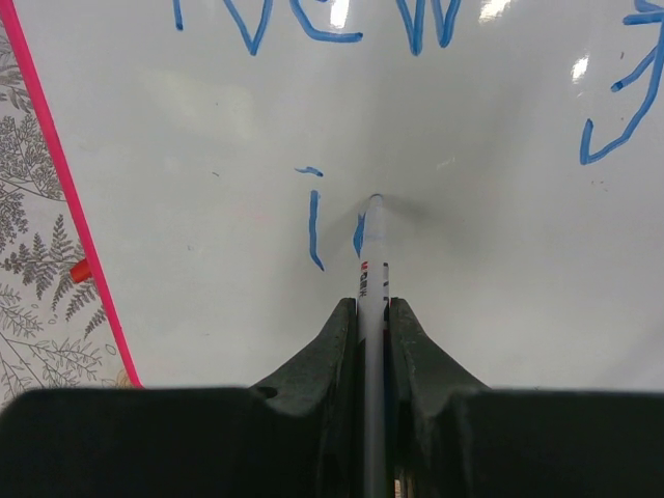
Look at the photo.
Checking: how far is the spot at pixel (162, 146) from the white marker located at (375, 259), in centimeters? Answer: 9.8 centimeters
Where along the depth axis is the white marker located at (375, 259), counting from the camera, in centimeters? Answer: 14.3 centimeters
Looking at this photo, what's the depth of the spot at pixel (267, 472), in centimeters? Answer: 3.1 centimeters
